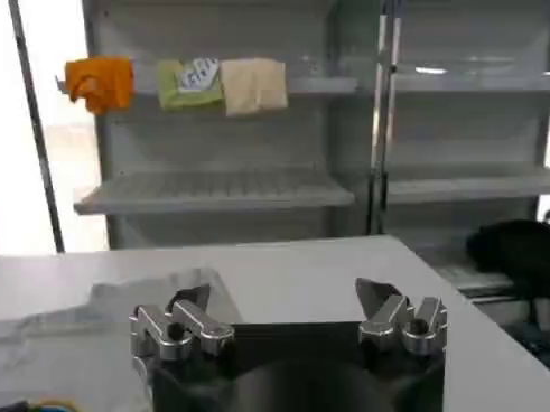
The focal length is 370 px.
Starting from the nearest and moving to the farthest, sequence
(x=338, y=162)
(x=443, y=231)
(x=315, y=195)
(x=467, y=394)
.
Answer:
(x=467, y=394)
(x=315, y=195)
(x=338, y=162)
(x=443, y=231)

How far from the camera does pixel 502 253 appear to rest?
1358 mm

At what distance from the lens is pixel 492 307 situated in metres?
1.273

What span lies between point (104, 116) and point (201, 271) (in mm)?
1125

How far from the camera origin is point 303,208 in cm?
160.0

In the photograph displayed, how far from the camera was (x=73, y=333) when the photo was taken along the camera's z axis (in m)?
0.433

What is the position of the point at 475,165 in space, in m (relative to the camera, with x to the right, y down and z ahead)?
(0.898, -0.182, 1.653)

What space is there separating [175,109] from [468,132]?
125.1cm

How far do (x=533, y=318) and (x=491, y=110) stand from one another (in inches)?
34.19

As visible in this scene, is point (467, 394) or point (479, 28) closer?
point (467, 394)

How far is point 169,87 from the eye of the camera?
1.092m

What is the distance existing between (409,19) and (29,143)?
171.5 centimetres

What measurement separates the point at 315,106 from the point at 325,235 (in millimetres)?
551

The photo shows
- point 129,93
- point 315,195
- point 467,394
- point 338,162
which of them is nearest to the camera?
point 467,394

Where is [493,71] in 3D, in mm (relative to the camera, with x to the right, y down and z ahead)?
(932, -575, 1576)

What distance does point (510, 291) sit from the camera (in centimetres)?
129.8

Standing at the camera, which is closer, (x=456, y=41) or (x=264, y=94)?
(x=264, y=94)

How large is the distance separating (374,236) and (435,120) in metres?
1.081

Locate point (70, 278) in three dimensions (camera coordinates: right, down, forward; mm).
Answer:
(-313, 110, 562)

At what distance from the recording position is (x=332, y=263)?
60.8 centimetres

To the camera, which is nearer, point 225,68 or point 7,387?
point 7,387

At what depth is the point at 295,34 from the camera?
1.462 meters

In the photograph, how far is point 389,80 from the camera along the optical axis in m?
1.049
